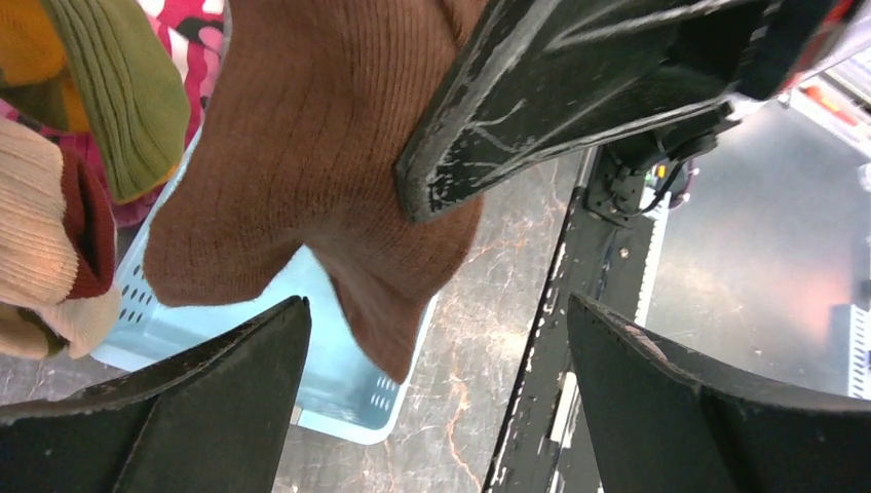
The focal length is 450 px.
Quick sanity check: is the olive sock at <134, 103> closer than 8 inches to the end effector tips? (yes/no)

no

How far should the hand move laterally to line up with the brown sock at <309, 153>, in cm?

2.3 to the left

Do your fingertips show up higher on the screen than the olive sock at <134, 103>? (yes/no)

no

